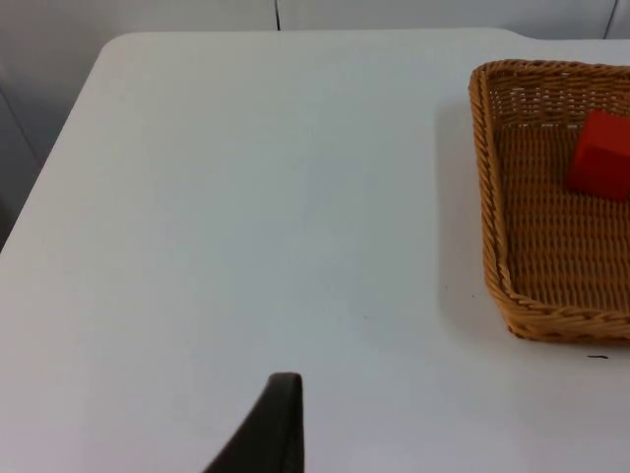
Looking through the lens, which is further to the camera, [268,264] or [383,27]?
[383,27]

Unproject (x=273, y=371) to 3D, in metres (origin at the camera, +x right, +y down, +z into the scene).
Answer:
(-0.033, 0.091, 0.440)

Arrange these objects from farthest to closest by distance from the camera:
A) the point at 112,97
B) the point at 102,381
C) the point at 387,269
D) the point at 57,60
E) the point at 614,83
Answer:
1. the point at 57,60
2. the point at 112,97
3. the point at 614,83
4. the point at 387,269
5. the point at 102,381

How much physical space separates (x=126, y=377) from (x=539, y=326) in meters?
0.294

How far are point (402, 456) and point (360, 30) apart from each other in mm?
523

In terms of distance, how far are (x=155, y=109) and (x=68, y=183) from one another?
128 mm

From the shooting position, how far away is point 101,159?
0.598 meters

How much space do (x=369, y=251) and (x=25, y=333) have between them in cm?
28.0

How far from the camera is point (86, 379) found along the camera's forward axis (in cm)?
44.2

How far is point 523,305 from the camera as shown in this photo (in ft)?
1.315

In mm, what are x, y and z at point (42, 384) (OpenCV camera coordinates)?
(-200, 99, 441)

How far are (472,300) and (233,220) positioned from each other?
0.217 m

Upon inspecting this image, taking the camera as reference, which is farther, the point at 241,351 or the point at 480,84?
the point at 480,84

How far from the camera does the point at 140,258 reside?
51.3 centimetres

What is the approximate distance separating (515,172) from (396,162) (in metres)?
0.109

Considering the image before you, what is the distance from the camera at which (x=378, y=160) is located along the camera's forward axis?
22.97 inches

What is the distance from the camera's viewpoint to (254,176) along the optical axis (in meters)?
0.574

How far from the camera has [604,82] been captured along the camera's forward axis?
1.841 feet

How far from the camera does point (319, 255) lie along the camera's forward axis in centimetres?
50.9

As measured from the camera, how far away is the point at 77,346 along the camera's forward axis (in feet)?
1.510

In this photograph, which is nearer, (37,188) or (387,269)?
(387,269)

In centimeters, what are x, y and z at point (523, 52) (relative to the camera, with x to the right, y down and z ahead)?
(23.2, -22.1, 69.2)

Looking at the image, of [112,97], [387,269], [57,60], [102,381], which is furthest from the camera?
[57,60]
